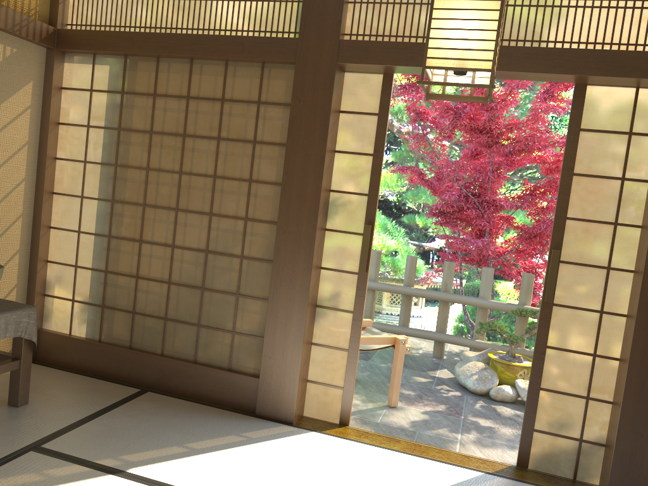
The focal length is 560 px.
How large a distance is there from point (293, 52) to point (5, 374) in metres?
2.83

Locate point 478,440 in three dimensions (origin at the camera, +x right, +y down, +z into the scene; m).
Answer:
(1.07, 1.36, 3.87)

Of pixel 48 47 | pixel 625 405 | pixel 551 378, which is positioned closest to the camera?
pixel 625 405

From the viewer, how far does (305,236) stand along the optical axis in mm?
3426

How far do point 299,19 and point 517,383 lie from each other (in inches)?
134

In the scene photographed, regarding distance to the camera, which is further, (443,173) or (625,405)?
(443,173)

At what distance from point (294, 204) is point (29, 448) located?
191cm

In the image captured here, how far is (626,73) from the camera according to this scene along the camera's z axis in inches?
114

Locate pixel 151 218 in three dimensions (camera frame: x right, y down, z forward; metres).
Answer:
(-1.18, -0.17, 3.84)

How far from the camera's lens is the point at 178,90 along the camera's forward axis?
3.74 metres

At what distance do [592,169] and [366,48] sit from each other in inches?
57.4

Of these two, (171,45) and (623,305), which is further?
(171,45)

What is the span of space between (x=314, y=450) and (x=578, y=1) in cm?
286

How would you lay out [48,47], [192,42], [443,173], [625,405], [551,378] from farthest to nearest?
[443,173] > [48,47] > [192,42] > [551,378] > [625,405]

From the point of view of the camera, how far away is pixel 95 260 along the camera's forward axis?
13.1 feet

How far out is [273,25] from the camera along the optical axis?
353 cm

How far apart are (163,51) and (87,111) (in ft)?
2.49

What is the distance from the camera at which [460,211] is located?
630 cm

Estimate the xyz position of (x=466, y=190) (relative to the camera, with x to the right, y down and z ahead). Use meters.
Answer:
(1.58, -0.58, 6.22)

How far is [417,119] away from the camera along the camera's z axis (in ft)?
22.3

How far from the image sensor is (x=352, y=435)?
11.3 ft

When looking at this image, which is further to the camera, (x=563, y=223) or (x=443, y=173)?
(x=443, y=173)

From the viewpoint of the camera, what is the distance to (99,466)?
272 cm
